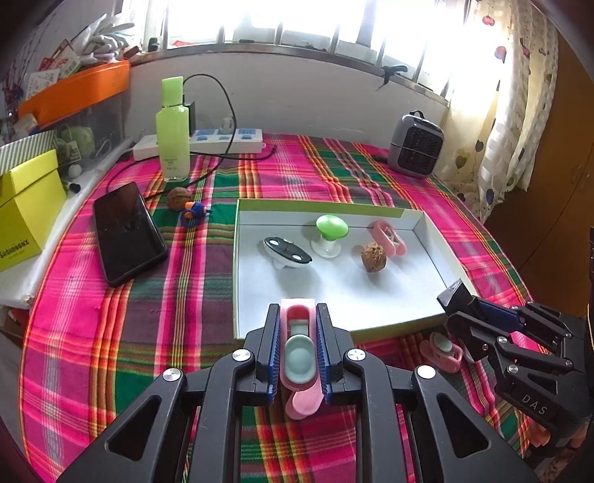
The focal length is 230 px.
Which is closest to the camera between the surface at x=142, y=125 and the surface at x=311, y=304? the surface at x=311, y=304
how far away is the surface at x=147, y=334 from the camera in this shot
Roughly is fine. 15cm
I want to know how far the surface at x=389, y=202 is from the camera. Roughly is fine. 34cm
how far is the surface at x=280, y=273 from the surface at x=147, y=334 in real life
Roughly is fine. 13cm
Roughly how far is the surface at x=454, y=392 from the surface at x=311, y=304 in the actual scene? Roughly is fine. 8cm
